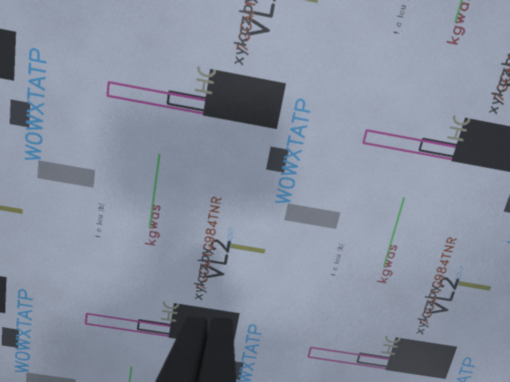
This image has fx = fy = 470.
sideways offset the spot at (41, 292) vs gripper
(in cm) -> From here, 7.7 cm left.
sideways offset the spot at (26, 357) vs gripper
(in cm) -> From here, 8.7 cm left.
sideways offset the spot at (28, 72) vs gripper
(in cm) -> From here, 7.0 cm left.
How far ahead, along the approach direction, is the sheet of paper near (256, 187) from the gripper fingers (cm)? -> 8.4 cm from the fingertips.
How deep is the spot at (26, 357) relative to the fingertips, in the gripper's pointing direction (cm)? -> Approx. 8.0 cm.
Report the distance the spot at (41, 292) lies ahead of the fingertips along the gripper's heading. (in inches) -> The spot at (41, 292) is 3.2 in ahead.
